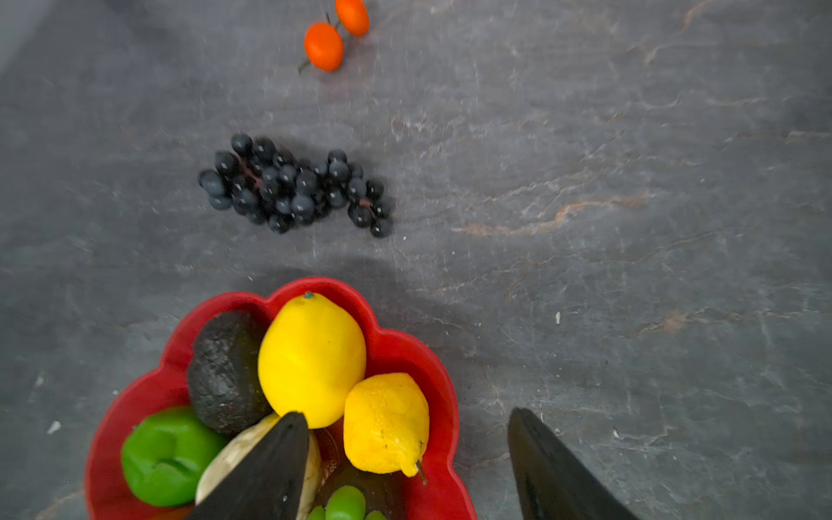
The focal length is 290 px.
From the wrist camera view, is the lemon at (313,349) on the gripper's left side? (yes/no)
yes
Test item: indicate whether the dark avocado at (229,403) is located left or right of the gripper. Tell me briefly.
Left, no doubt.
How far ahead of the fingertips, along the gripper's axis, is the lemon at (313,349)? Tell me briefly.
Still 72 millimetres.
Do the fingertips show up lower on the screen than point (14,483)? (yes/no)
No.
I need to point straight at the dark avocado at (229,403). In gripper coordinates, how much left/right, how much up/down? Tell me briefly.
Move the gripper 116 millimetres left and 73 millimetres down.
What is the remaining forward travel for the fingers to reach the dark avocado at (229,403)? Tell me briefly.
The dark avocado at (229,403) is 65 millimetres ahead.
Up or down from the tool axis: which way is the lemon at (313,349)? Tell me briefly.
Move the gripper down.
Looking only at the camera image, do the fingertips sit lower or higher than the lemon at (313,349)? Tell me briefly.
The fingertips are lower in the camera image.
